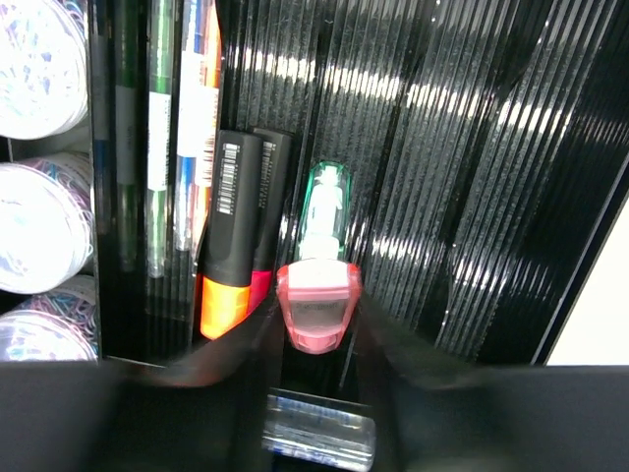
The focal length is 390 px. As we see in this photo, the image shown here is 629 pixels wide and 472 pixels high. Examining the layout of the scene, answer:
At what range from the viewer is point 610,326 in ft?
0.752

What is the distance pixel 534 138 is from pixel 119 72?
201 millimetres

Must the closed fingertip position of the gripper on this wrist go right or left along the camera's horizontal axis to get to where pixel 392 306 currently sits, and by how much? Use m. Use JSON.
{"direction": "right", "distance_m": 0.042}

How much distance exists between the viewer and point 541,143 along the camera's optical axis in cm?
18.7

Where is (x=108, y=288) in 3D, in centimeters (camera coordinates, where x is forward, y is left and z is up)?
(18.8, 10.5, -2.3)

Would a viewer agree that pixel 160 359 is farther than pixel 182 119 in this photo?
Yes

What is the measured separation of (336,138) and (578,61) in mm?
115

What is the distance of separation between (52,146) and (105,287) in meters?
0.085

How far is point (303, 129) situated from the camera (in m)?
0.191

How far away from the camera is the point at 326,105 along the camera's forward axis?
0.186 metres

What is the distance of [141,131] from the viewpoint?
193mm

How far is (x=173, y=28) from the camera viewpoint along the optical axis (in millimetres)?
175

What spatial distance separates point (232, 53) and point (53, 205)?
10.5 centimetres

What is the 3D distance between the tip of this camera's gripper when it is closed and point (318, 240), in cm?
5.5

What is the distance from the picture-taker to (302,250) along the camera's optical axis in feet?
0.672

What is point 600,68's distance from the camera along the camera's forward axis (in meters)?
0.170

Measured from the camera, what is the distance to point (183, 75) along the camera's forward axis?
179mm

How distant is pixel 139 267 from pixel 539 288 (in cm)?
21.4

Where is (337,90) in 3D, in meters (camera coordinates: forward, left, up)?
(0.184, -0.007, 0.072)

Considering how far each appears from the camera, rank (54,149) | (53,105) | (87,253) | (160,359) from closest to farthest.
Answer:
(53,105), (87,253), (54,149), (160,359)

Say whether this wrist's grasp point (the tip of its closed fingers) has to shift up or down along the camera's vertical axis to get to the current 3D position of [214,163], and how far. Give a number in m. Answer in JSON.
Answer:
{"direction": "up", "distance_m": 0.056}

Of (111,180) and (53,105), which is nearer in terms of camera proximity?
(53,105)

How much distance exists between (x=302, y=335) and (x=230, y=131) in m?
0.102

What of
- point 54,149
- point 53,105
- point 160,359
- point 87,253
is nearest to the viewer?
point 53,105

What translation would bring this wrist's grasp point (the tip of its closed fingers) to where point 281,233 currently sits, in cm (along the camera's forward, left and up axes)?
(5.8, 2.0, 2.3)

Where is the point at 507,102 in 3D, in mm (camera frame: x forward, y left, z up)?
(182, -88, 66)

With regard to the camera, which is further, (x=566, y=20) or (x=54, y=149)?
(x=54, y=149)
